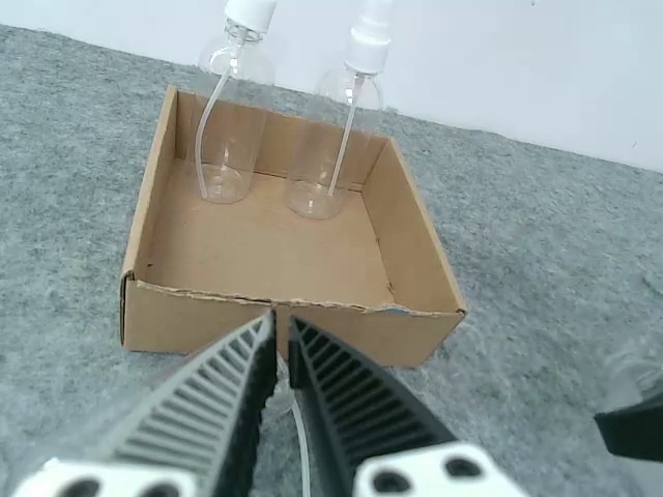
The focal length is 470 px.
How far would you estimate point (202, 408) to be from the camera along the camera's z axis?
0.094m

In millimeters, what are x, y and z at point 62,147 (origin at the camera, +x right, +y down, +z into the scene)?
(-207, -81, 361)

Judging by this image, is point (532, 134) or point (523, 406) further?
point (532, 134)

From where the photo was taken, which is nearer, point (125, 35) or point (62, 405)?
point (62, 405)

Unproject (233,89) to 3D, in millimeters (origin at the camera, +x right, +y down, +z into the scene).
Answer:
(-67, -112, 323)

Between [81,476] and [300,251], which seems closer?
[81,476]

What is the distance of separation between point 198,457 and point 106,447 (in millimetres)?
16

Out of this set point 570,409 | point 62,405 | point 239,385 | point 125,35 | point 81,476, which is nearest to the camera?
point 81,476

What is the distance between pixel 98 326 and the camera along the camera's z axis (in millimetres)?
261

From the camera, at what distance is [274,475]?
0.723 feet

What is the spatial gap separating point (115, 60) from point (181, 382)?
18.10 inches

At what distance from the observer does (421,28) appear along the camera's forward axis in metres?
0.508

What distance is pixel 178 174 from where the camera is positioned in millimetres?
375

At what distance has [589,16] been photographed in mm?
515

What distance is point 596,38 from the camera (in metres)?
0.534

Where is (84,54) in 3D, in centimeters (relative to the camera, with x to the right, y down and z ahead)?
(-23.8, -19.1, 45.2)

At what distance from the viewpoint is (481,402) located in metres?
0.304

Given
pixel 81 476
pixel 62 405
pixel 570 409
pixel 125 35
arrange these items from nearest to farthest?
pixel 81 476 → pixel 62 405 → pixel 570 409 → pixel 125 35

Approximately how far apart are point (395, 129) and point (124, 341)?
377 mm

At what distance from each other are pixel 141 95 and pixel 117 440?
16.62 inches

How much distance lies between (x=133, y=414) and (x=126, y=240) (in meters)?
0.244

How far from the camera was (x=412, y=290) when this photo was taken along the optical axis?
0.324m
